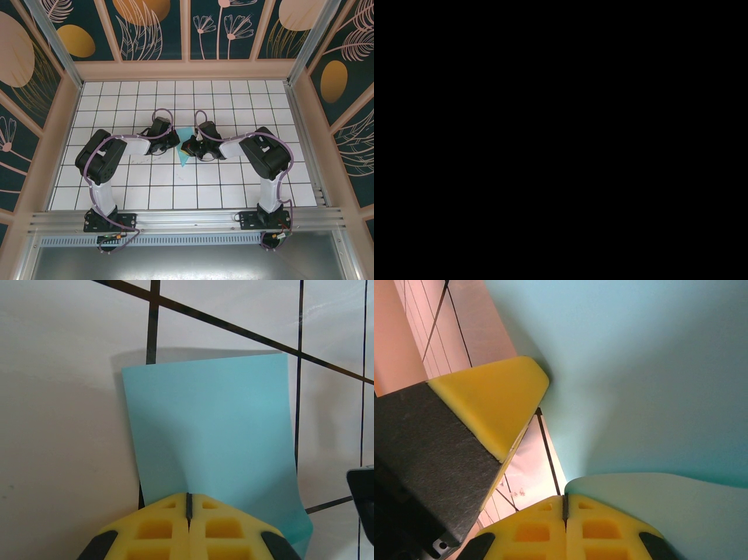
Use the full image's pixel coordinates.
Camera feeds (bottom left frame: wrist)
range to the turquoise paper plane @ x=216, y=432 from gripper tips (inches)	1.3
